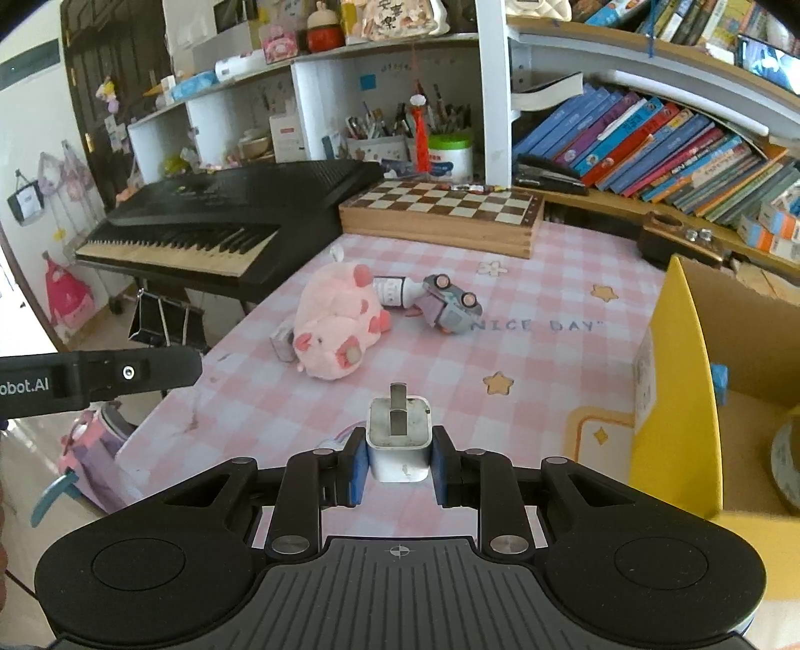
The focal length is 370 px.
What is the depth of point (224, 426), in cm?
29.5
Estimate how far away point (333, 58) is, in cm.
64.8
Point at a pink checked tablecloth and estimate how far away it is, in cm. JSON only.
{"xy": [525, 360], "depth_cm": 32.3}
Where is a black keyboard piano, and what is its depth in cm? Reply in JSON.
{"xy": [215, 220], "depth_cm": 61.2}
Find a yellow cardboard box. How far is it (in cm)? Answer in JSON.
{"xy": [685, 380], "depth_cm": 16.6}
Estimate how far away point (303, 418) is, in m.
0.30
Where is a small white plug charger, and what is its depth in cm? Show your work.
Pixel: (399, 440)
Edges: (366, 432), (431, 432)
Apparent size = 431 - 366 = 65 px
True size ~ 2.1 cm
Depth = focal length * true size / apparent size = 370 * 2.1 / 65 = 12.0 cm
